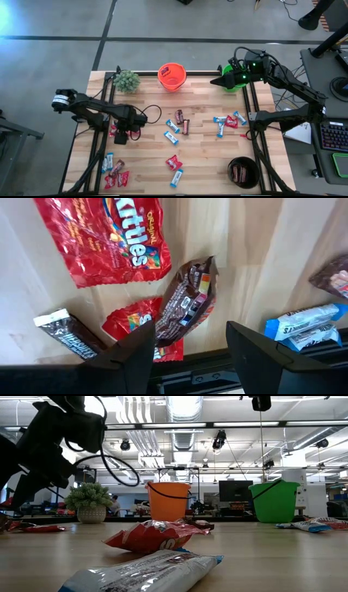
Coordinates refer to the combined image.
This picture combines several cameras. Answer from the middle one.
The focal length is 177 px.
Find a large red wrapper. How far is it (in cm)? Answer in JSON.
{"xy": [109, 242], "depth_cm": 11.1}
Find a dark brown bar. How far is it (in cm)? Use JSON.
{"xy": [68, 333], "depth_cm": 13.9}
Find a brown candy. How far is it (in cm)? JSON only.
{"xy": [187, 301], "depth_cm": 12.8}
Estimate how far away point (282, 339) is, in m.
0.204
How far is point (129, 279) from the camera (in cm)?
13.2
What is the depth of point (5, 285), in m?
0.120
